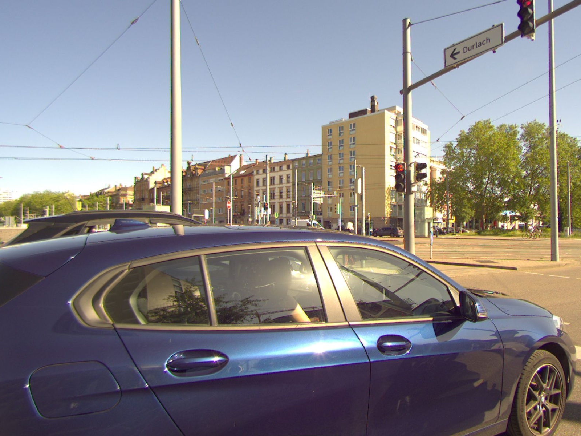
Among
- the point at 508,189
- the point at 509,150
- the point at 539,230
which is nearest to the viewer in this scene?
the point at 539,230

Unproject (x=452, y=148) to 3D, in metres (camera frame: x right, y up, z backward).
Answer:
(31.61, 13.03, -68.11)

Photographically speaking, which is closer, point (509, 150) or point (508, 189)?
point (509, 150)

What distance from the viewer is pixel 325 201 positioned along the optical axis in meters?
76.9

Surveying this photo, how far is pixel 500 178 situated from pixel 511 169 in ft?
7.51

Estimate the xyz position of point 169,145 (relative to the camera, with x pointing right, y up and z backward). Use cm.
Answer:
(-287, 165, -871)

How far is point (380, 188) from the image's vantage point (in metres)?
67.5

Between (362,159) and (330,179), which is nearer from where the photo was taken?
(362,159)

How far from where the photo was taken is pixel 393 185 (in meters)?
10.2

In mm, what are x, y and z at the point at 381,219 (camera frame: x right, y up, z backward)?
(17412, -368, -67396)

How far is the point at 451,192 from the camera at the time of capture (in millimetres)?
61084

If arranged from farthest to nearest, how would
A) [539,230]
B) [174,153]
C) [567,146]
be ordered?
[567,146]
[539,230]
[174,153]

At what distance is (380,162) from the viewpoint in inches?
2657

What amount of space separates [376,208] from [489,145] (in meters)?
21.7

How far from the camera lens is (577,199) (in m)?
59.9

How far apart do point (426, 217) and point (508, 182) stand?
19.8m

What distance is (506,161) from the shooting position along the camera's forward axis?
5733 centimetres

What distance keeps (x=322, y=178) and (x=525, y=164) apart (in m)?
40.1

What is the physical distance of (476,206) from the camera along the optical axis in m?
73.5

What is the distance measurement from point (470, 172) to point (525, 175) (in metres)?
14.6

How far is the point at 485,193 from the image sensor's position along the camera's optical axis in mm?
61889

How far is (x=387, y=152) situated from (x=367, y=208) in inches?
429
